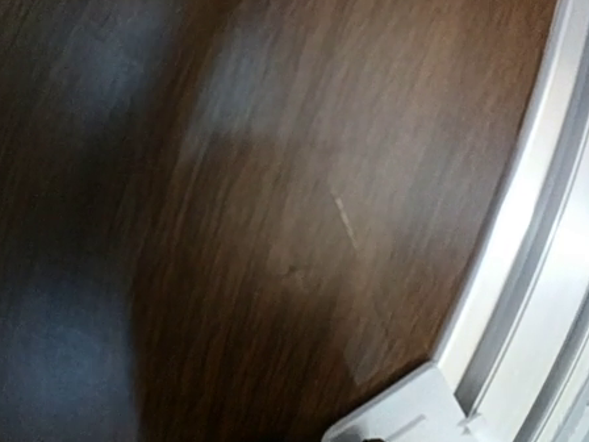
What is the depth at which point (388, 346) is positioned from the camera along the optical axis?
3.70 inches

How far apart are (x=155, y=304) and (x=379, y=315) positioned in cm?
4.6

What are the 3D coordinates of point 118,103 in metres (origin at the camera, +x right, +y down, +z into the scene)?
(-0.033, -0.022, 0.077)

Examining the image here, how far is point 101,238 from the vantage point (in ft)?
0.26

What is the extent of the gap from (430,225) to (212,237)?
0.149ft

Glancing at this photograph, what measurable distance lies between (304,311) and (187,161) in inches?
1.48

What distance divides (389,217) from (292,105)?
30 mm

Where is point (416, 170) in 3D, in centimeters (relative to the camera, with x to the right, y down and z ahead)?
(2.5, -1.1, 8.9)

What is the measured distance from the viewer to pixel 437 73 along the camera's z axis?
87 mm

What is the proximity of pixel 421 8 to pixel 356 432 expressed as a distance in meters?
0.10

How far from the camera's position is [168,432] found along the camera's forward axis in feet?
0.29

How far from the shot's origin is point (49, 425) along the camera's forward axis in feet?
0.27

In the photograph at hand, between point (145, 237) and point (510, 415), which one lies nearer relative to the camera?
point (145, 237)

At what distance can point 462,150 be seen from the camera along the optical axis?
0.296 feet

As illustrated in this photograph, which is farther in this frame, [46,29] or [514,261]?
[514,261]

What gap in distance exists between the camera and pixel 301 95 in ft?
0.27

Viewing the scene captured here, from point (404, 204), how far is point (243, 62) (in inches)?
1.69

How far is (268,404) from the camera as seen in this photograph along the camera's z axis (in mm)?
91

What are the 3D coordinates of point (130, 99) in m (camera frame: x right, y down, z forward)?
(-0.031, -0.023, 0.077)

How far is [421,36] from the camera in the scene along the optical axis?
85 millimetres
